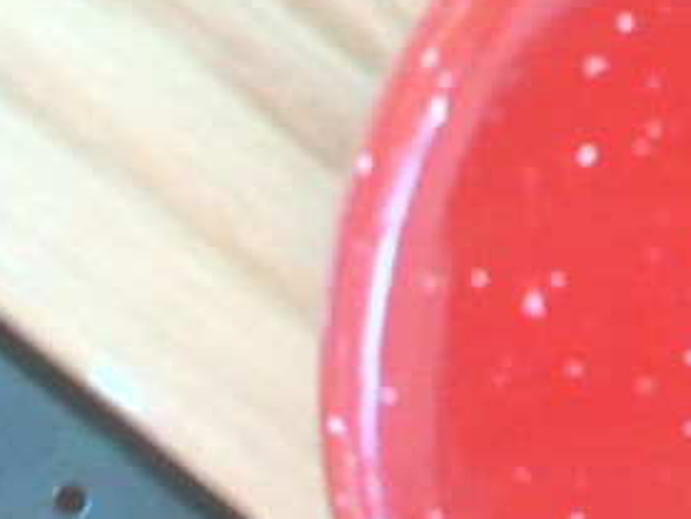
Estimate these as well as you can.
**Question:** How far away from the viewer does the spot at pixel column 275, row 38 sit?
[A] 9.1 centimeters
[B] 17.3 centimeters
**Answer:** B

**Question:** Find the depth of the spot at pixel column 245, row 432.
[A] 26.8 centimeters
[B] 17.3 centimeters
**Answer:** B

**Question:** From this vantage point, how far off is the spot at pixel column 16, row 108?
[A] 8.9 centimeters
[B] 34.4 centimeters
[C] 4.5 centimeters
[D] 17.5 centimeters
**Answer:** D

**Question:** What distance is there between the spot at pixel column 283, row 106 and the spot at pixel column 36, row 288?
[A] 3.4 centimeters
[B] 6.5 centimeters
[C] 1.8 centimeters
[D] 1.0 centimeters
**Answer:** A

